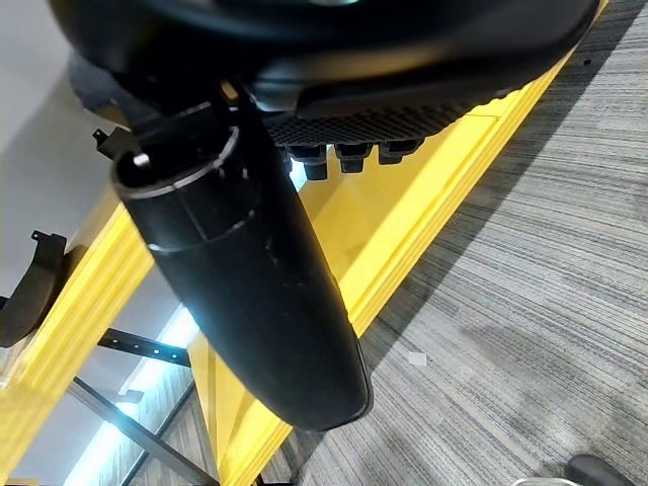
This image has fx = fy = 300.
What depth would a depth sensor at the camera report for the point at column 589, row 343 in cm?

The camera is separated from the point at column 589, row 343 by 49.0 cm.

I want to know how far the point at column 476, row 260 is from the camera. (Unit: cm)

Looking through the camera, the point at column 476, row 260 is about 67.0 cm away.

Measured from the camera, is the point at column 213, row 228 farther than the point at column 637, row 284? (Y/N)

N

